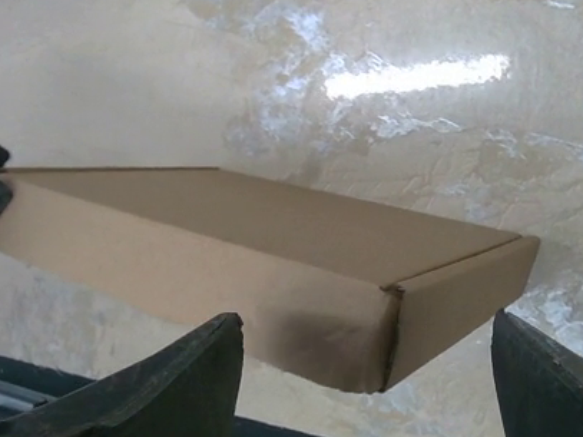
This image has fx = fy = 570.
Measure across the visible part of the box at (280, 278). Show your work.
True size ≈ 20.0 cm
Edge pixels: (0, 217), (483, 323)
Size in the image = √((483 - 0)² + (323 - 217)²) = 494 px
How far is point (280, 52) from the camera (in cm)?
31.1
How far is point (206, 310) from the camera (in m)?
0.178
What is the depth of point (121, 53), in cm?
37.8
